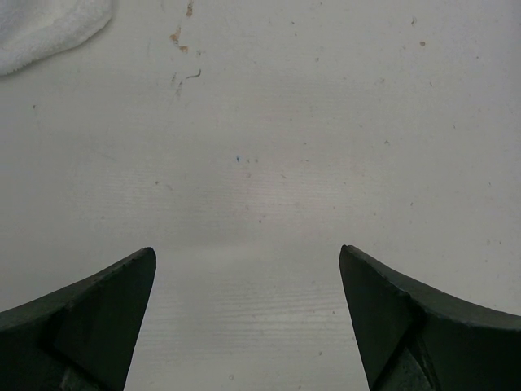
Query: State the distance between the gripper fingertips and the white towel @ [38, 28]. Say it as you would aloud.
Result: twenty-eight centimetres
